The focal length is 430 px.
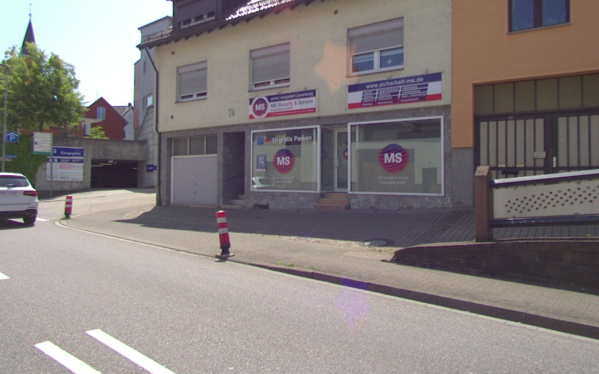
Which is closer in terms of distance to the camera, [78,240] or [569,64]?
[569,64]

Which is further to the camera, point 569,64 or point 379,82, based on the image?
point 379,82

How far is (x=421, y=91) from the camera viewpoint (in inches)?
471

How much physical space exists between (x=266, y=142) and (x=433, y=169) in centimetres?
678

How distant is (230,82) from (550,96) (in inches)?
416

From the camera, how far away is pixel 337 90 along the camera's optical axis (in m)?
13.5

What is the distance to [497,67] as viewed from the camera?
35.8ft

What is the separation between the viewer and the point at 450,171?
1167 centimetres

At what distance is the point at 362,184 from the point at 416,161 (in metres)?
1.83

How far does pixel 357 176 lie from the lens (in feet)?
43.7

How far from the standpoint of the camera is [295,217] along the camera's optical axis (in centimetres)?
1383

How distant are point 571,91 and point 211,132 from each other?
12039 mm

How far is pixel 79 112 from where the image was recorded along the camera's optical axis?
3130cm

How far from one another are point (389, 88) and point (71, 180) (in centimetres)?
2569

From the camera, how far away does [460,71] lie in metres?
11.3

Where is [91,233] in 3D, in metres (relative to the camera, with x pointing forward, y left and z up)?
(13.01, 6.35, -1.37)

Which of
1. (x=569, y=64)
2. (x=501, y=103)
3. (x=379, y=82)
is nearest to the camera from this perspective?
(x=569, y=64)

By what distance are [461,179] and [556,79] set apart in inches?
127

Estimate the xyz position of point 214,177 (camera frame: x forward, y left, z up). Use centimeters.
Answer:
(1704, 341, 38)

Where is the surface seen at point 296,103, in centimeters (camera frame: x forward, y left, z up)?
(1434, 10, 275)

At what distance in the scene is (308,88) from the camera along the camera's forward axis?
14104 mm

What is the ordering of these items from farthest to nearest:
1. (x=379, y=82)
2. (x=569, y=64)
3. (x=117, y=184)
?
(x=117, y=184) > (x=379, y=82) > (x=569, y=64)
